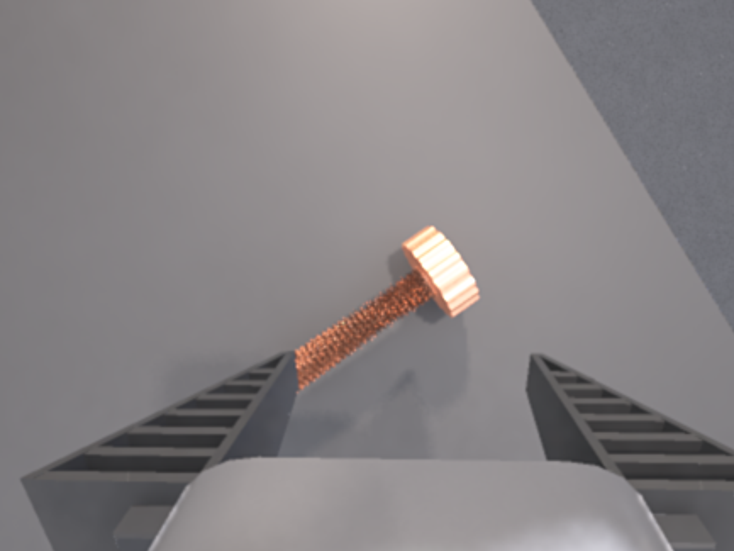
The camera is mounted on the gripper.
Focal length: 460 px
> Estimate, in the real 3D scene, the distance from point [216, 343] to the bolt at [394, 304]. I need it in cm. Answer in JSON.
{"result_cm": 8.6}
> Estimate, in the real 3D scene, the distance from point [33, 144] to point [417, 146]. I need it in cm. Answer in JSON.
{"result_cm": 16.9}
> Estimate, in the real 3D scene, the distance from point [414, 363] to point [589, 307]. I need it in cm. Answer in JSON.
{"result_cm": 9.0}
> Estimate, in the real 3D scene, the distance from point [53, 316] to point [241, 356]. I need it in cm. Answer in JSON.
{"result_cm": 8.3}
